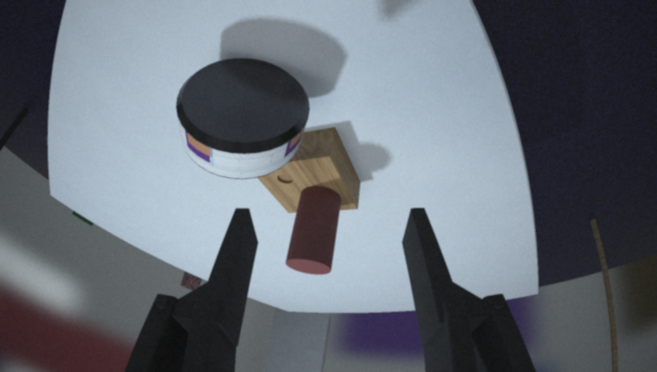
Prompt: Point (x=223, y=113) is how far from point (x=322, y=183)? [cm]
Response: 11.9

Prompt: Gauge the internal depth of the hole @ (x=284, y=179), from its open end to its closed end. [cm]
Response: 0.3

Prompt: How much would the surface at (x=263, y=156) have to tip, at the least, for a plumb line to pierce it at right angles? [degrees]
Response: 34

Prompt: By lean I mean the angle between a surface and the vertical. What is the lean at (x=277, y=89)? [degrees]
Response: 0

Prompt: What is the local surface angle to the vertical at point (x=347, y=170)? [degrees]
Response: 0

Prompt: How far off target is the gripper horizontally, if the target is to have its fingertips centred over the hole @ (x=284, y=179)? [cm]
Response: 11.4

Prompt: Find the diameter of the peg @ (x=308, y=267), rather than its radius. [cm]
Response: 3.9

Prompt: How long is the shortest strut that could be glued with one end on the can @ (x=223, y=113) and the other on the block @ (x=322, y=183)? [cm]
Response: 2.8

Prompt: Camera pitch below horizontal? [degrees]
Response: 34

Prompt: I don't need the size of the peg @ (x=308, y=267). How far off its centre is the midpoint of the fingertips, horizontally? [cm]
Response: 12.7

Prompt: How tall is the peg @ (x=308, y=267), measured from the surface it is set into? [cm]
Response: 6.9

